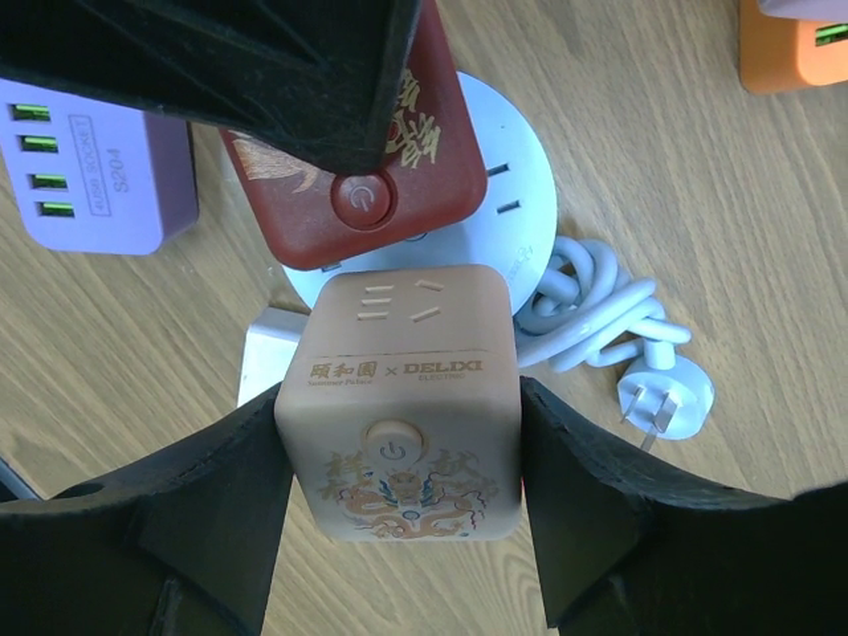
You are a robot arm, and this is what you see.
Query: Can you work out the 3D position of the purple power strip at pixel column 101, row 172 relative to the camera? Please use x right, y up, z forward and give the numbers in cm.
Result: (-10.8, 5.0, 17.2)
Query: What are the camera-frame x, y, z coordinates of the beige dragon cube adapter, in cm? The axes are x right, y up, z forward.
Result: (-0.6, -1.9, 11.3)
